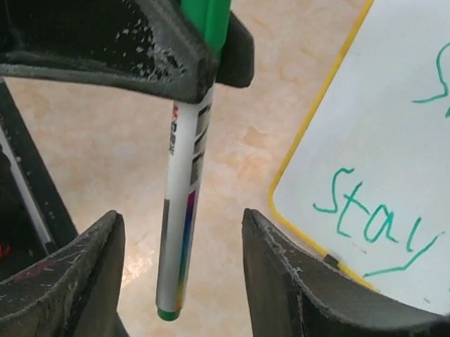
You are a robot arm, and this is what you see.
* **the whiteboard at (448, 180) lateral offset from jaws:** 8.1 inches right
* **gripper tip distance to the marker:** 2.9 inches
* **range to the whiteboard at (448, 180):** 13.6 inches
